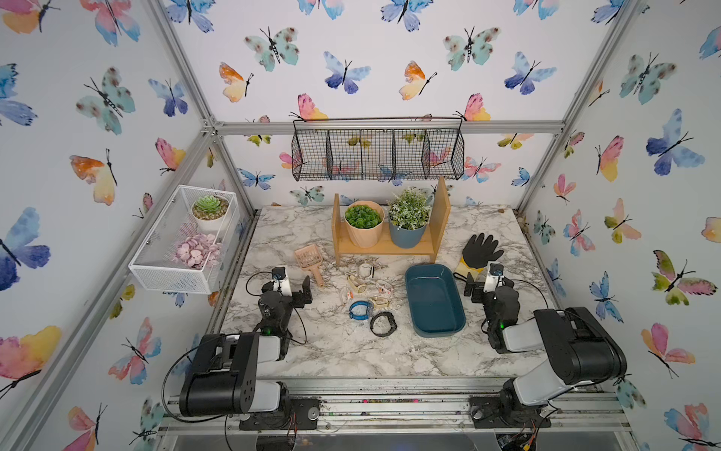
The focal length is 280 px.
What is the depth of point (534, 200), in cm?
119.1
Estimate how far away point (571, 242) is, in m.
0.95
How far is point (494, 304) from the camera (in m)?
0.74
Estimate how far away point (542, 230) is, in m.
1.13
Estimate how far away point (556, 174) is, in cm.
103.5
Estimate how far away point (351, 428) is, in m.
0.74
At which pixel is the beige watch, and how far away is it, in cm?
(362, 288), 97.4 cm
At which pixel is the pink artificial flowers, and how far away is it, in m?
(199, 251), 0.635 m
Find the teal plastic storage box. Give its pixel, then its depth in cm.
(436, 306), 93.7 cm
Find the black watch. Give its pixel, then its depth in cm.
(393, 327), 87.1 cm
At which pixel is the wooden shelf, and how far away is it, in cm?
(341, 246), 101.2 cm
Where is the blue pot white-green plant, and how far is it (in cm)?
(409, 209), 90.2 cm
